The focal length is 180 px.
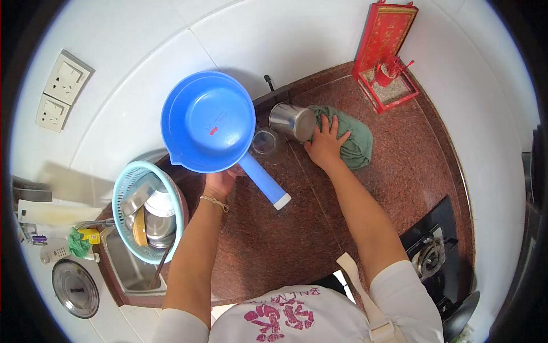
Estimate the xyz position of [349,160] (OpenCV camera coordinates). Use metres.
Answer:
(0.205, -0.027, 0.474)

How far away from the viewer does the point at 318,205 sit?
47.6cm

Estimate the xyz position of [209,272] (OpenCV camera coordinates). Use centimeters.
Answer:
(-13.9, 20.8, 29.2)

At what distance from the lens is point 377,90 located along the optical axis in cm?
48.4

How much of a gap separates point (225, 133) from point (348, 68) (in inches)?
17.32

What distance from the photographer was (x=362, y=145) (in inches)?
18.35

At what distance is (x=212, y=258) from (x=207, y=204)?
0.392 feet

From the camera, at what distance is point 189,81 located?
246 millimetres

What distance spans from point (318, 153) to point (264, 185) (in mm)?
200

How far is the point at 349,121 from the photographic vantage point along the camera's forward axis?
0.464 metres

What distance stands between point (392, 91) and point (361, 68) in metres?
0.137

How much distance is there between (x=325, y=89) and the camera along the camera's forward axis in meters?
0.516

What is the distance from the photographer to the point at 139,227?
0.338 meters

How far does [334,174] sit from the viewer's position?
394 millimetres

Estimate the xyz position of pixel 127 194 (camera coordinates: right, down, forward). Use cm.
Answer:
(-47.3, 7.6, 40.0)

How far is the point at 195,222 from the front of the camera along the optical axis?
1.081 feet

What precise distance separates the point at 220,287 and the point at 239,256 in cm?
15.2

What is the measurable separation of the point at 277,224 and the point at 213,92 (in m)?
0.378
